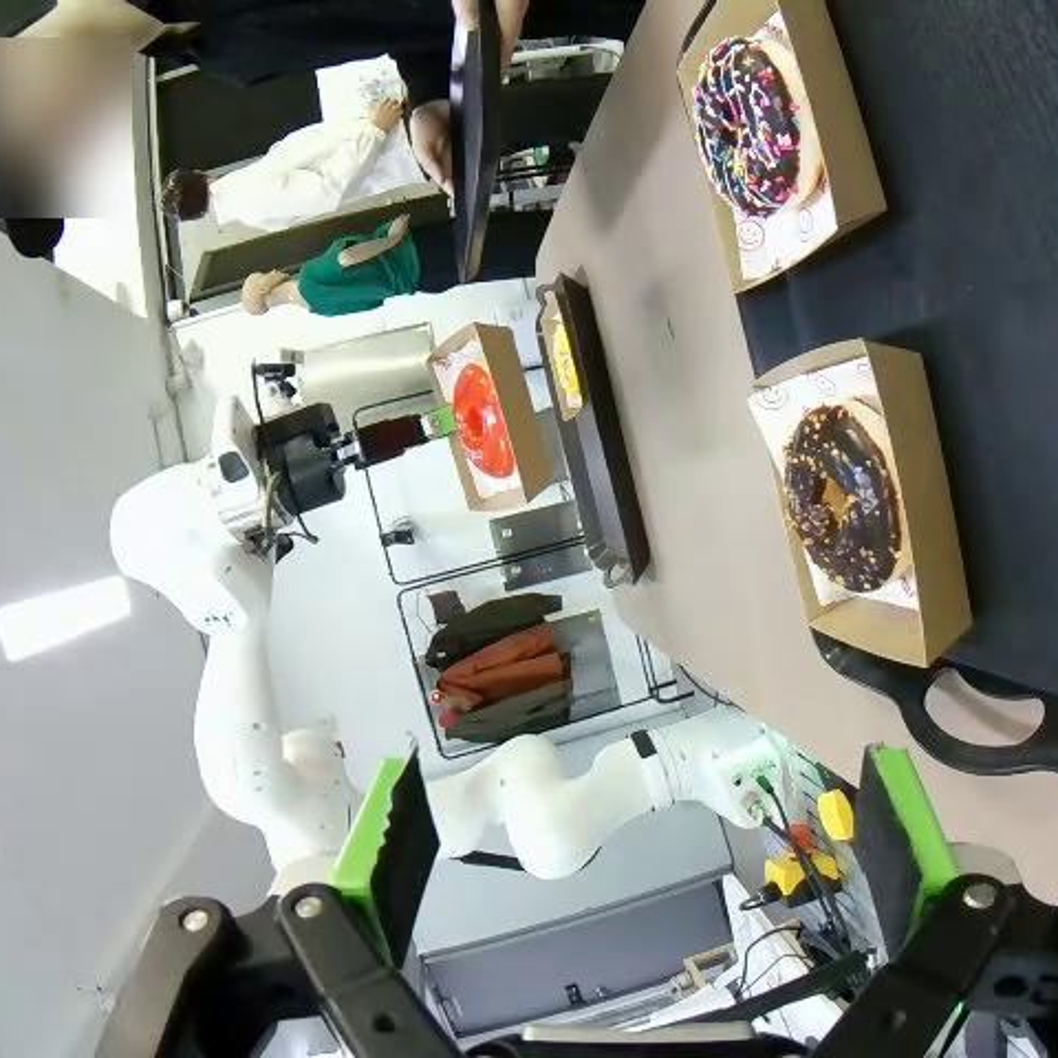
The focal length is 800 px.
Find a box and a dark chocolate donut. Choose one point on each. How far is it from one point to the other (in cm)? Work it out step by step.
Box: at (763, 247), depth: about 39.2 cm
Dark chocolate donut: at (840, 494), depth: about 37.4 cm
Gap across the image: about 13.4 cm
Depth gap = 39.2 - 37.4 = 1.8 cm
Straight-line distance = sqrt(gap across the image^2 + depth gap^2) = sqrt(13.4^2 + 1.8^2) = 13.5 cm
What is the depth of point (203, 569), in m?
0.64
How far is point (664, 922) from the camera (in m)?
4.54
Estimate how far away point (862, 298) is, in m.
0.37
